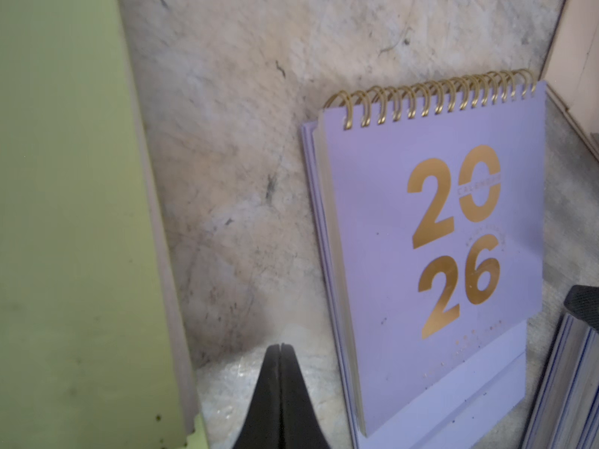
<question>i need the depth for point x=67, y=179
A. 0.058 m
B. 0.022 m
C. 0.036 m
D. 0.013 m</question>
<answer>A</answer>
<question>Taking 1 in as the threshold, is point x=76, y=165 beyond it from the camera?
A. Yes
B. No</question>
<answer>A</answer>
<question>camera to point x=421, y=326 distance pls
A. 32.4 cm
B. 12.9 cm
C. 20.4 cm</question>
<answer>B</answer>
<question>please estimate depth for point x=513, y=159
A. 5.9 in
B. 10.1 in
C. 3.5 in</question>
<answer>A</answer>
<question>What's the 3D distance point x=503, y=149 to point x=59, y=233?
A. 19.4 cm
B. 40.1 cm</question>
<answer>A</answer>
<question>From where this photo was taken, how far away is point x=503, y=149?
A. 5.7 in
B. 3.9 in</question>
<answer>A</answer>
